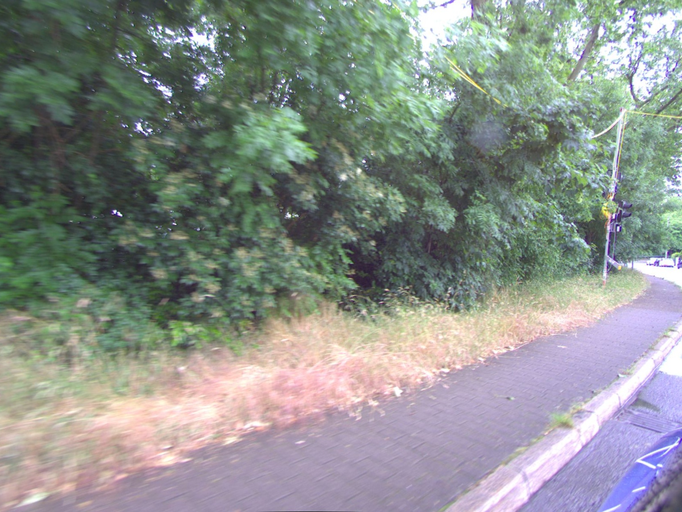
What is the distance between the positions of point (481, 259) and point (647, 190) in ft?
48.8

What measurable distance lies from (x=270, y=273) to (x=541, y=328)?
5.19 metres

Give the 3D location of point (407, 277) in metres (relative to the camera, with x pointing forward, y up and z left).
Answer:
(7.89, -0.38, -1.21)

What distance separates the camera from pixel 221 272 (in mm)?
4280

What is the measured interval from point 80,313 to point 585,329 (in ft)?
26.9

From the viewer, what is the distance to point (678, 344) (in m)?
7.75

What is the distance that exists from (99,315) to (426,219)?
452 centimetres

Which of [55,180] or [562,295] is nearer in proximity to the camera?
[55,180]

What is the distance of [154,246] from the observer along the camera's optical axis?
13.8ft

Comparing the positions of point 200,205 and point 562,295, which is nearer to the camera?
point 200,205

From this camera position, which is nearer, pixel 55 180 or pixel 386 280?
pixel 55 180

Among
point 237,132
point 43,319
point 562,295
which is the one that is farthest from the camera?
point 562,295

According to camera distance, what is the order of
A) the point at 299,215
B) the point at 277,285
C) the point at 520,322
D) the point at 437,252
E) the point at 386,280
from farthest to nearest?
the point at 437,252 > the point at 386,280 > the point at 520,322 > the point at 299,215 > the point at 277,285

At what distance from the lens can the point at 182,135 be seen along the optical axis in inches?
149

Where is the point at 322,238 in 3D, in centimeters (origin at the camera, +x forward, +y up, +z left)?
(564, 22, 24)

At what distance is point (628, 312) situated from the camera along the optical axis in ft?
35.0

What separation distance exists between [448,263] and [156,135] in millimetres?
6174

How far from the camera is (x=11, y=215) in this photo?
340 centimetres

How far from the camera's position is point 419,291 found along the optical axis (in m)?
7.89

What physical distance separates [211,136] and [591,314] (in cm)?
911

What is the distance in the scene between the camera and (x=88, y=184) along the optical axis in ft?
12.1

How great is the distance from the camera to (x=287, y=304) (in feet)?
18.6

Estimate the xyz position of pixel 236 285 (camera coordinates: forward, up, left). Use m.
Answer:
(4.14, -0.28, 1.04)
